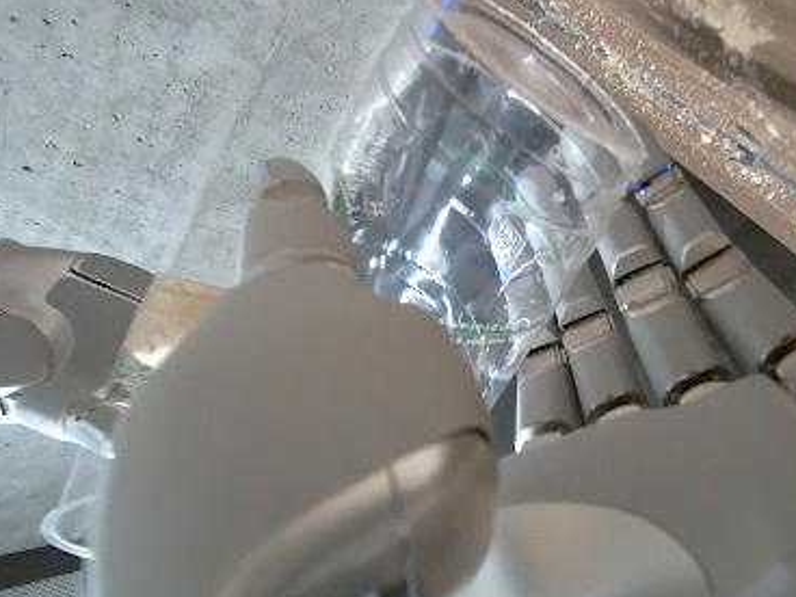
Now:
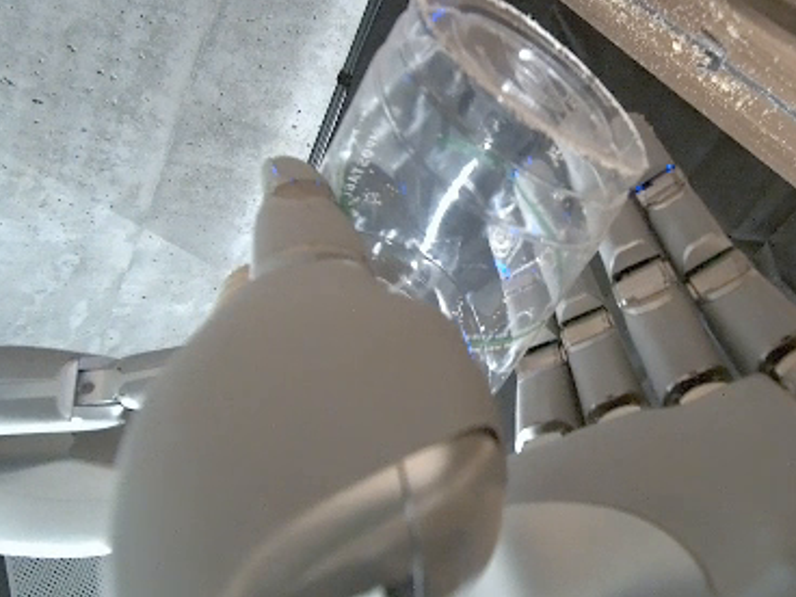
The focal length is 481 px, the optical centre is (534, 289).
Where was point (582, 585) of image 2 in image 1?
moved
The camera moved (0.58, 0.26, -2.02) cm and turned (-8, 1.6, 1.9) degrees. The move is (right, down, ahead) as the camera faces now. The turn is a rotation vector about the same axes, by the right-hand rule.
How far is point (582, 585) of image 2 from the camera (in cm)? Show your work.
Same point in image 1: it moved, so can't triangulate
Estimated depth ≈ 5.2 cm
